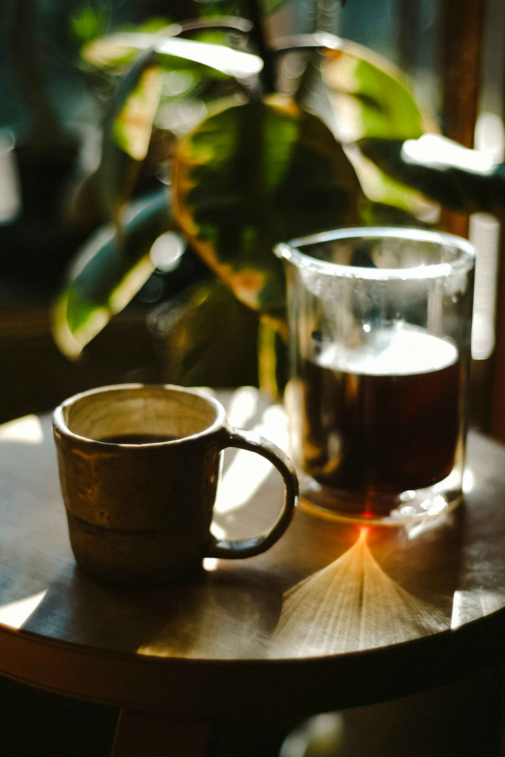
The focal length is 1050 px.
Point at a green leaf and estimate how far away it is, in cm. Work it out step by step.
Location: (260, 192)
Endpoints: (228, 285), (291, 100)
Span in the image = sqrt((291 - 228)^2 + (285 - 100)^2) = 195 px
Actual span ≈ 13.4 cm
Depth = focal length * actual span / span in the image = 1050 * 13.4 / 195 = 72.2 cm
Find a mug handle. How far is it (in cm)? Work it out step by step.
Location: (287, 507)
Endpoints: (249, 555), (267, 439)
Span in the image = sqrt((267 - 249)^2 + (555 - 439)^2) = 117 px
Actual span ≈ 6.0 cm
Depth = focal length * actual span / span in the image = 1050 * 6.0 / 117 = 53.8 cm
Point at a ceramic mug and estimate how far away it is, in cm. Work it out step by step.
Location: (151, 481)
Endpoints: (53, 427), (271, 545)
Span in the image = sqrt((271 - 53)^2 + (545 - 427)^2) = 248 px
Actual span ≈ 12.3 cm
Depth = focal length * actual span / span in the image = 1050 * 12.3 / 248 = 52.1 cm
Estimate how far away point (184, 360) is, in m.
0.909
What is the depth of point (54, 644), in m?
0.489
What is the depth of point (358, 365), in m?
0.592
